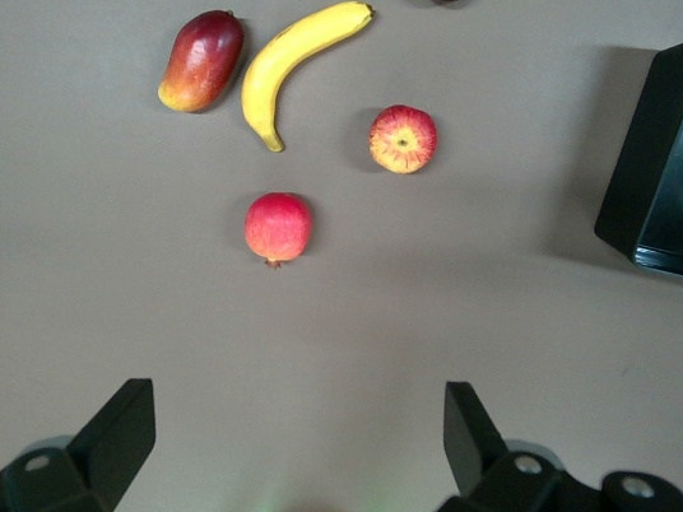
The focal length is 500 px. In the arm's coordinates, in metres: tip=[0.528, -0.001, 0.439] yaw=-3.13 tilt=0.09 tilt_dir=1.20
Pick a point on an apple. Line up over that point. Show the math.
Apple: at (404, 131)
Spot straight below the gripper: (334, 209)
Gap right in the picture ~ 0.077 m
Gap up in the picture ~ 0.091 m
Picture right, in the arm's axes = (cos(yaw), sin(yaw)) = (cos(-3.13), sin(-3.13)) = (-1.000, -0.012)
Picture up, in the arm's axes = (-sin(yaw), cos(yaw)) = (0.012, -1.000)
Move = gap right * picture right + gap up * picture up = 0.077 * (-1.000, -0.012) + 0.091 * (0.012, -1.000) = (-0.076, -0.092) m
Goal = tip + move = (0.528, -0.001) + (-0.076, -0.092) = (0.452, -0.093) m
Length of the move = sqrt((-0.076)**2 + (-0.092)**2) = 0.119 m
Lined up before moving (within 0.02 m)? 0.119 >= 0.02, so no
